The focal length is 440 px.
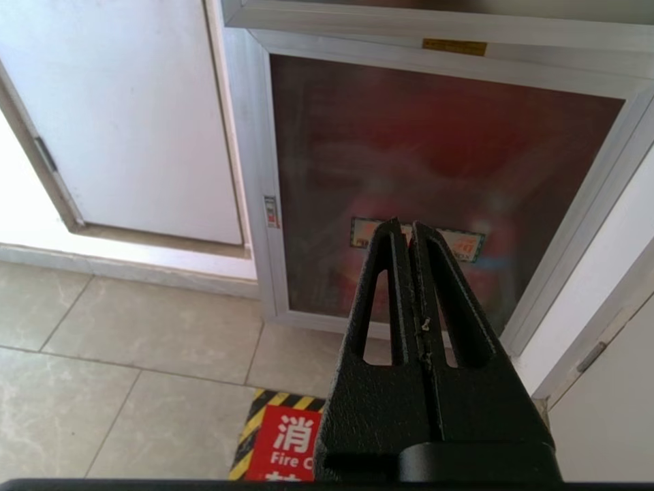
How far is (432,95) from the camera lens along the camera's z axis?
26.75 inches

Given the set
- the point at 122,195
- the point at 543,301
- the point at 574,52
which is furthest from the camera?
the point at 122,195

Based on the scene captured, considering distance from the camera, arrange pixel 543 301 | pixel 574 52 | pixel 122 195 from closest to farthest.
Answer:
pixel 574 52 < pixel 543 301 < pixel 122 195

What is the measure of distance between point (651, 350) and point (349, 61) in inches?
24.77

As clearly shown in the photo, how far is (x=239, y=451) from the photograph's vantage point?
1.126 metres

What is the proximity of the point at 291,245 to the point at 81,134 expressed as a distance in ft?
2.026

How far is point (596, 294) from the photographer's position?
759 millimetres

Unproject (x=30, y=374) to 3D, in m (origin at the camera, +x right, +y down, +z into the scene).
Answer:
(-0.795, 0.349, 1.269)

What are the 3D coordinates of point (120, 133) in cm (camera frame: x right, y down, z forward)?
(-49.8, -27.2, 112.9)

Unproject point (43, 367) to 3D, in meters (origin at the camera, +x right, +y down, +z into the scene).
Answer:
(-0.773, 0.334, 1.285)

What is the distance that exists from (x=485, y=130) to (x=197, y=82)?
2.067 ft

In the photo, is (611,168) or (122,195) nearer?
(611,168)

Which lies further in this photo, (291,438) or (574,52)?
(291,438)

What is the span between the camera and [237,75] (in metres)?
0.726

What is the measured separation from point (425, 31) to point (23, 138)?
1072 millimetres

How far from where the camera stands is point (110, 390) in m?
1.239

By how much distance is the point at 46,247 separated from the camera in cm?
146.6

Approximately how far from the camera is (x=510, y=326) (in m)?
1.040

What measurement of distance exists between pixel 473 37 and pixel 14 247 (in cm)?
150.6

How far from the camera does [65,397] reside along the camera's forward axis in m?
1.226

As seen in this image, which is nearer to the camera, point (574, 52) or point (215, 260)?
point (574, 52)

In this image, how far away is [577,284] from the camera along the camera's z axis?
2.783 ft

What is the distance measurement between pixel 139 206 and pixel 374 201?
764 mm
